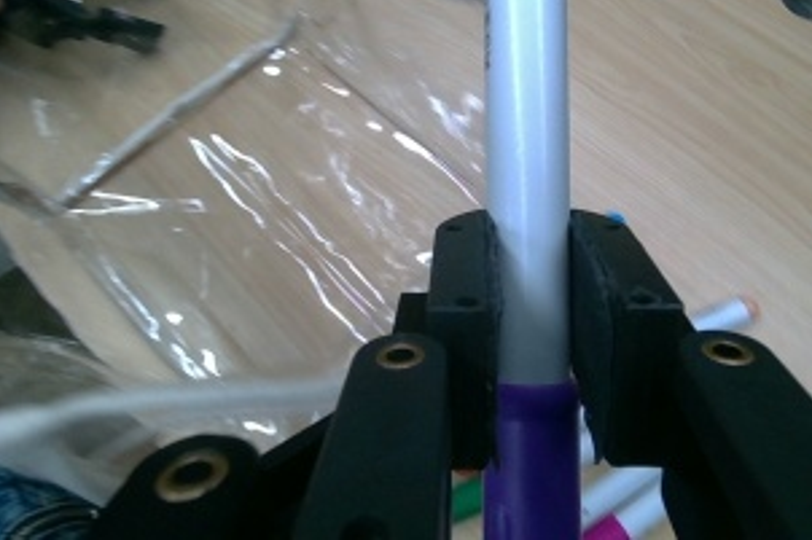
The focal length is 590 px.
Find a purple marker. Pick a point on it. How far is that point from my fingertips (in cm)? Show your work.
Where the fingertips would meet: at (523, 251), depth ≈ 11.2 cm
Purple marker: at (531, 509), depth ≈ 9.3 cm
Ahead = object depth − fingertip depth = 9.3 − 11.2 = -1.9 cm
Right of the fingertips ≈ 0.0 cm
Down from the fingertips ≈ 4.0 cm
Straight-line distance = √(ahead² + right² + down²) = √((-1.9)² + 0.0² + 4.0²) = 4.4 cm
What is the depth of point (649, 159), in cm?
37.2
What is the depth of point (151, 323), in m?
0.324
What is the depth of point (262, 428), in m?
0.301
